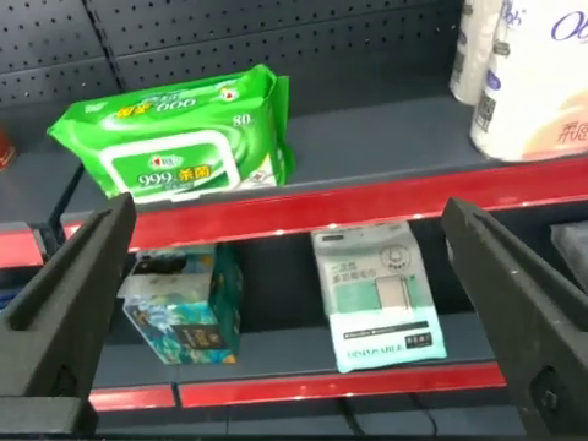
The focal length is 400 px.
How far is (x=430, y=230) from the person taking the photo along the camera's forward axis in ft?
2.836

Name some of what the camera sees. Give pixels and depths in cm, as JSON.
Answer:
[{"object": "white mask pack", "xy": [379, 294], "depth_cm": 67.7}, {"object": "green wipes pack", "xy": [177, 135], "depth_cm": 33.6}, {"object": "teal box", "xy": [181, 305], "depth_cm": 56.1}]

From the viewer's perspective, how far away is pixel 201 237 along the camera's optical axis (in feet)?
1.327

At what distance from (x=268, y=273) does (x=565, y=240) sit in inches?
22.02

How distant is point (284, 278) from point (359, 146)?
0.436 m

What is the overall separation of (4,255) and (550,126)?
53.0 centimetres

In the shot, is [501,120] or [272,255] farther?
[272,255]

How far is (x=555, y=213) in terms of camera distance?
838mm

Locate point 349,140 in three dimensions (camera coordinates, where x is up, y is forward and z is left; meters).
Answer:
(0.087, 0.444, -0.060)

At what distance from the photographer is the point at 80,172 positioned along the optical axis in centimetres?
46.1

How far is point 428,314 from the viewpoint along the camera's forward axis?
2.199 ft

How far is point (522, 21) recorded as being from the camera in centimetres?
30.7

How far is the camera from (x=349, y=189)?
0.393 meters

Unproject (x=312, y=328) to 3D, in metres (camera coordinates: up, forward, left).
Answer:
(-0.193, 0.721, -0.034)

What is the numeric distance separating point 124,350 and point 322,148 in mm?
544

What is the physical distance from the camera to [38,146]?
507 mm

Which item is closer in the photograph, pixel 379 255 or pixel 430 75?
pixel 430 75

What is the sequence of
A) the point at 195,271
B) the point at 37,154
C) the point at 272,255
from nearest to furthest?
the point at 37,154 < the point at 195,271 < the point at 272,255
